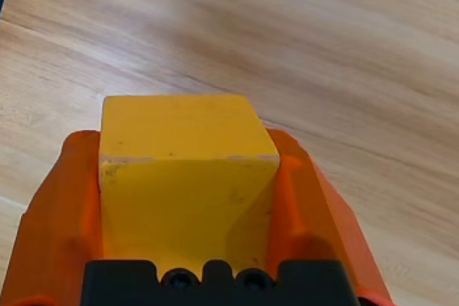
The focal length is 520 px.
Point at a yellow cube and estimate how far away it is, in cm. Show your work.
Pixel: (189, 162)
Opposite edges: (100, 186), (273, 183)
Apparent size = sqrt((273 - 100)^2 + (186 - 183)^2) = 173 px
Actual size: about 4.2 cm
Depth = focal length * actual size / apparent size = 520 * 4.2 / 173 = 12.6 cm
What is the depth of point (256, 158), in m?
0.121
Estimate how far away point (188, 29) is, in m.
0.255
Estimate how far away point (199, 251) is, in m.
0.133
